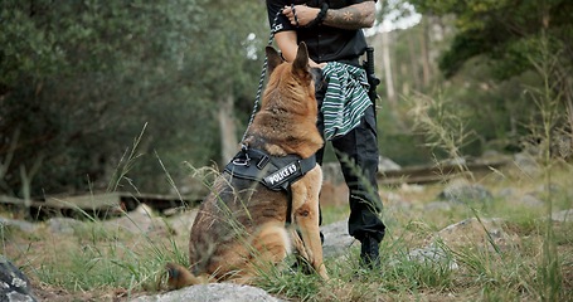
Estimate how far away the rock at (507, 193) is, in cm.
1323.4
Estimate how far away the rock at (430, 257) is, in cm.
443.0
